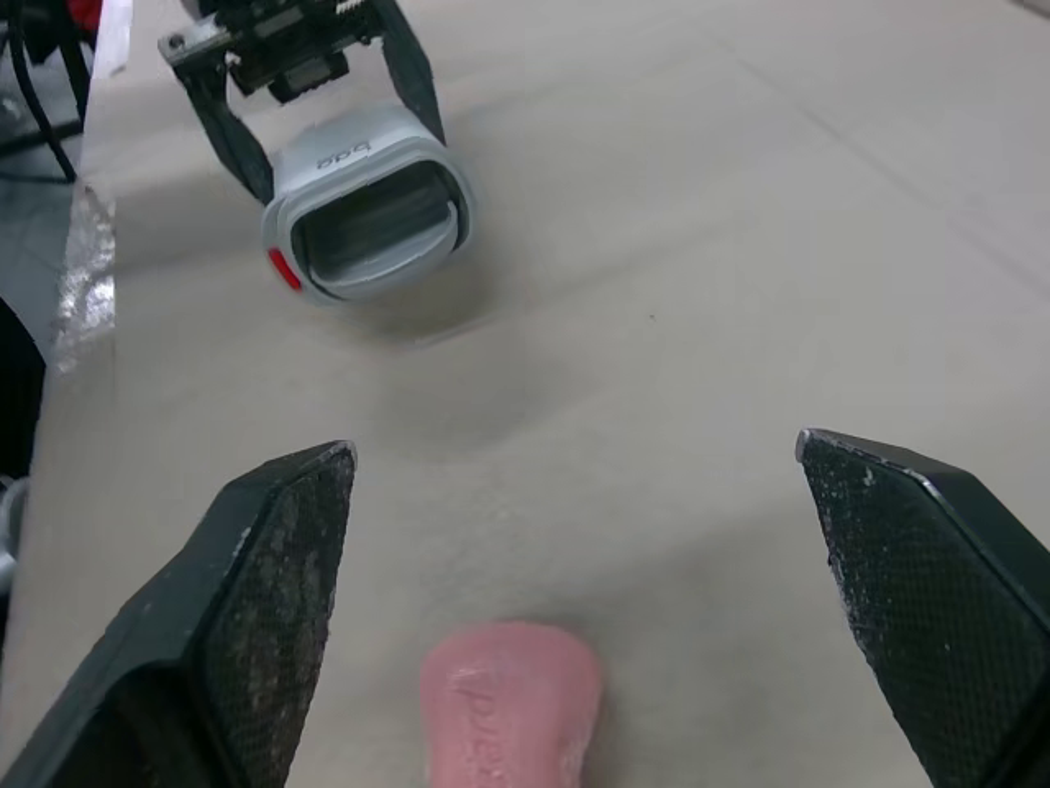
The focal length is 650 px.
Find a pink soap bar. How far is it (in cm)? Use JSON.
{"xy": [509, 690], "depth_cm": 15.1}
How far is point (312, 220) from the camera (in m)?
0.23
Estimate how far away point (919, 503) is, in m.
0.07
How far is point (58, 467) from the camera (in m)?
0.23
